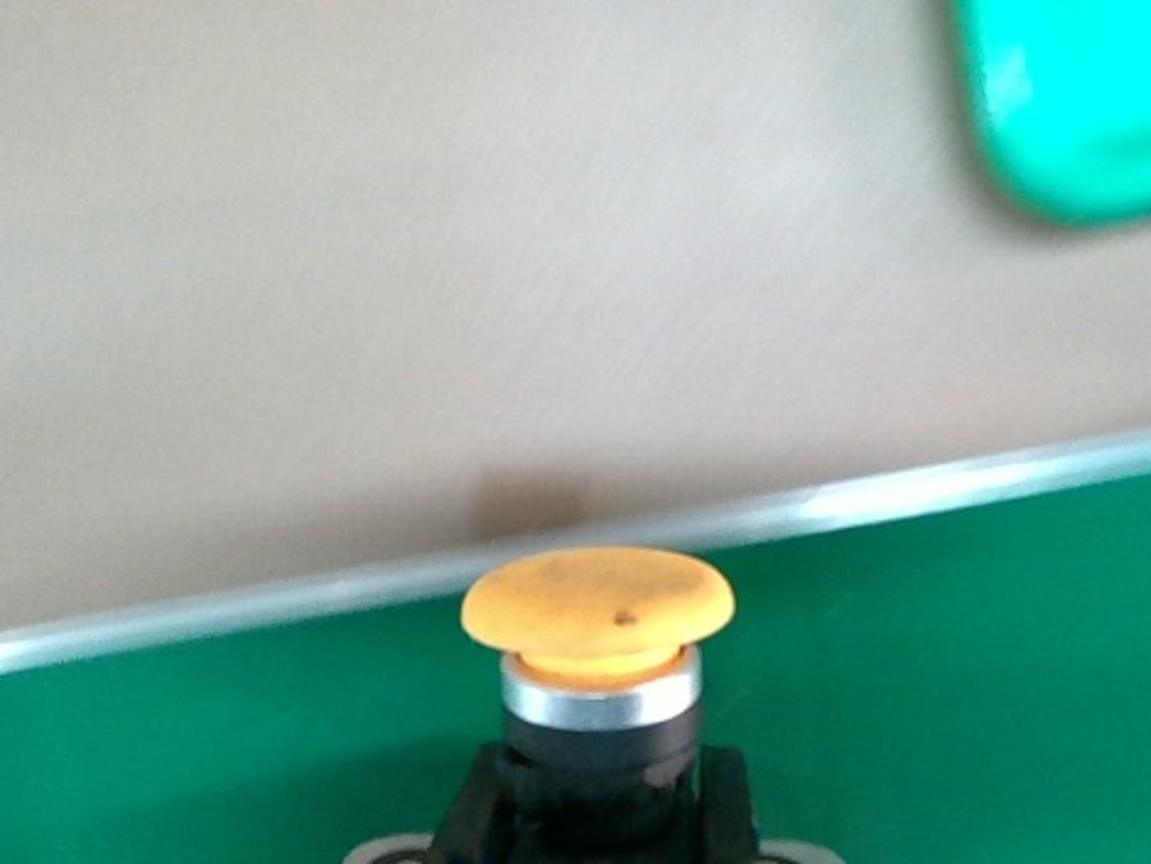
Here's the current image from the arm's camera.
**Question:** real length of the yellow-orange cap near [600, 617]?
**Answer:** I'd guess 38 millimetres.

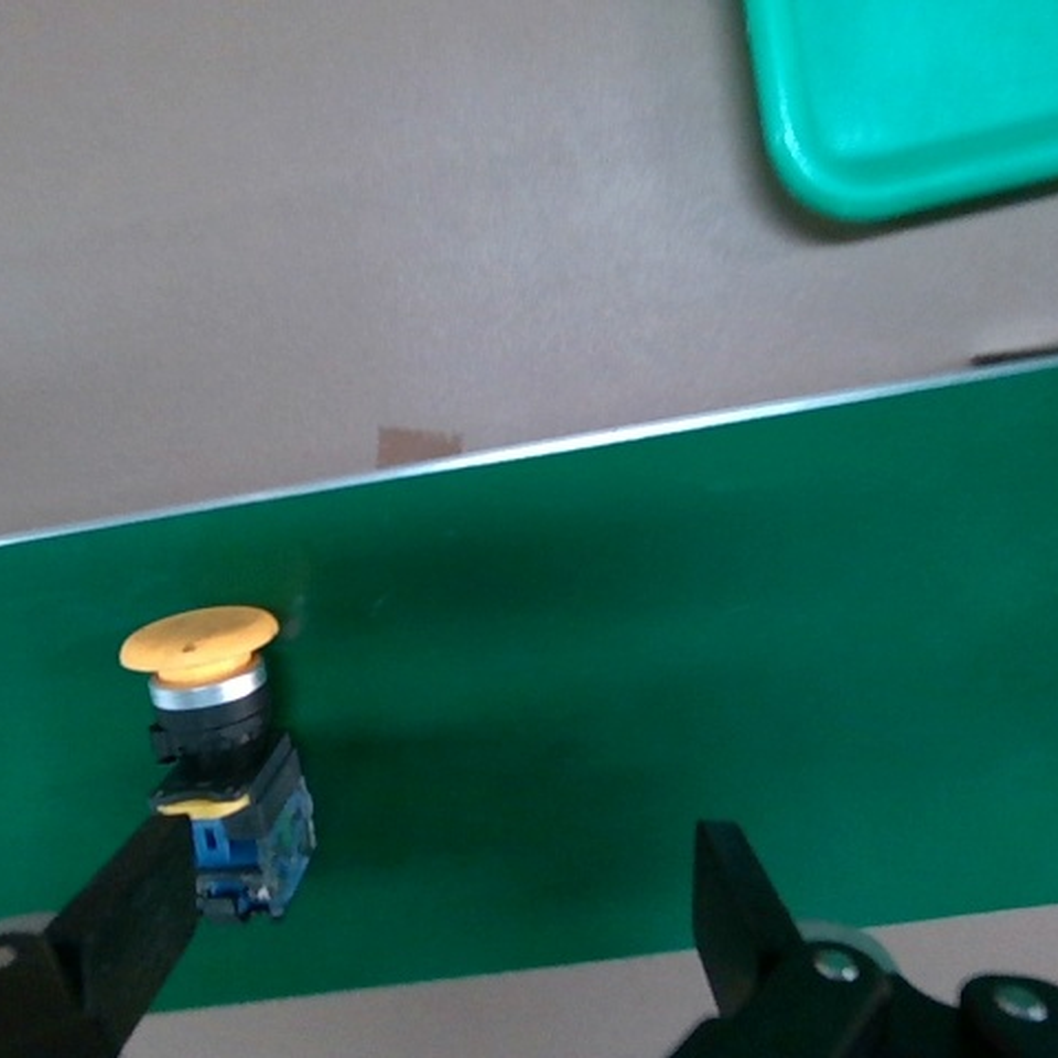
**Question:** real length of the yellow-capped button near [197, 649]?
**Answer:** I'd guess 40 millimetres.

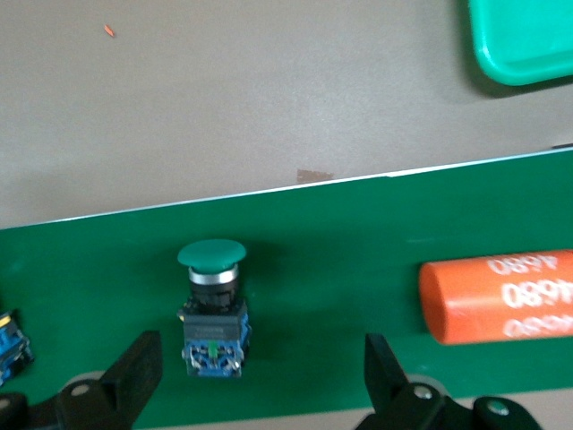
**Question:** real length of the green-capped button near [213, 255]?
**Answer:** I'd guess 40 millimetres.

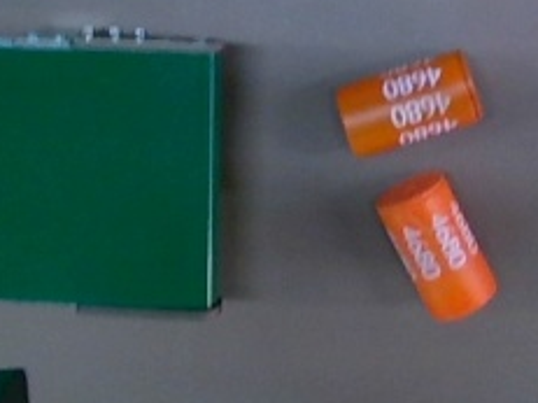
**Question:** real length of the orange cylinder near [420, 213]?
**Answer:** I'd guess 89 millimetres.

